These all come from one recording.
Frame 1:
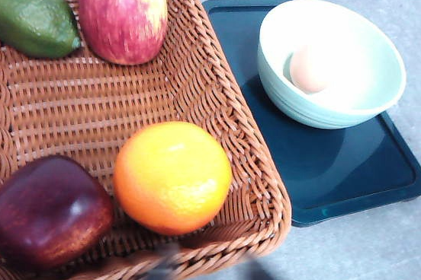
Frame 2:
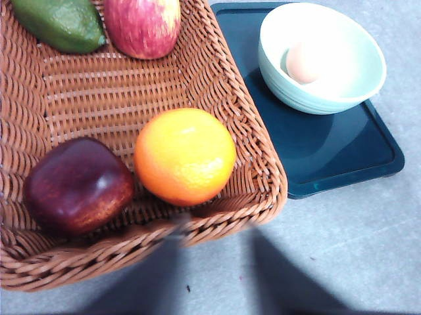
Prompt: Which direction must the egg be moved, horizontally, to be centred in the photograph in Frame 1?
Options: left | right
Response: left

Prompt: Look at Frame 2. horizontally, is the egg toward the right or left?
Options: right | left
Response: right

